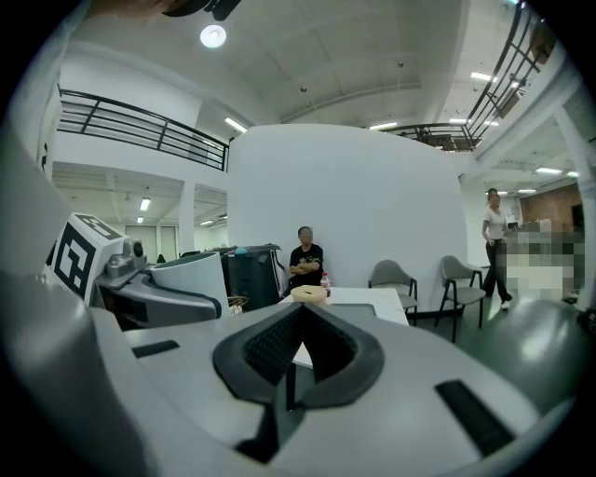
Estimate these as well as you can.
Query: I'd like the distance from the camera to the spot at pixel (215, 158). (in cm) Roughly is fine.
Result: ~294 cm
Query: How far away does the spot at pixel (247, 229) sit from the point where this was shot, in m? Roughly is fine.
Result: ~2.45 m
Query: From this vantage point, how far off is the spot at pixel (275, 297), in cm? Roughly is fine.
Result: ~164 cm
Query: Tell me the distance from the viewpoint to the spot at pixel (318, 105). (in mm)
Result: ~4240 mm
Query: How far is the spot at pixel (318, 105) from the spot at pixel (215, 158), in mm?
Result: ~4322 mm
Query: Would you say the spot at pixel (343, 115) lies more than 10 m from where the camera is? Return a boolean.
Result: false
